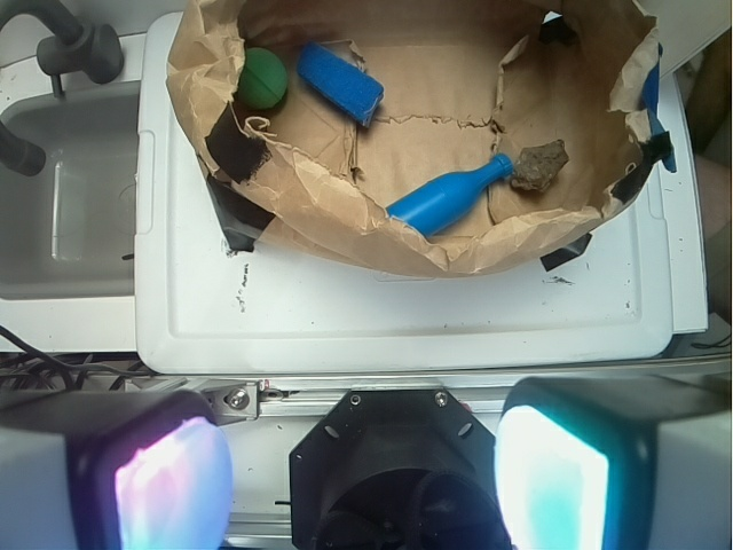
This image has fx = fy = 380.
Operator: What's the distance from my viewpoint to pixel (65, 167), in centimetres? Use a full sentence.
Robot: From where the picture was taken, pixel (65, 167) is about 35.8 cm away.
Operator: What's the distance from my viewpoint to pixel (671, 305), in centimetres? Use a full sentence.
Robot: From where the picture was taken, pixel (671, 305) is about 26.8 cm away.
Operator: What's the distance from my viewpoint to the grey sink seen at (69, 206), in centimetres? Use a full sentence.
Robot: From where the picture was taken, the grey sink seen at (69, 206) is about 35.5 cm away.
Operator: What's the distance from my viewpoint to pixel (68, 249), in centimetres? Use a full sentence.
Robot: From where the picture was taken, pixel (68, 249) is about 34.8 cm away.
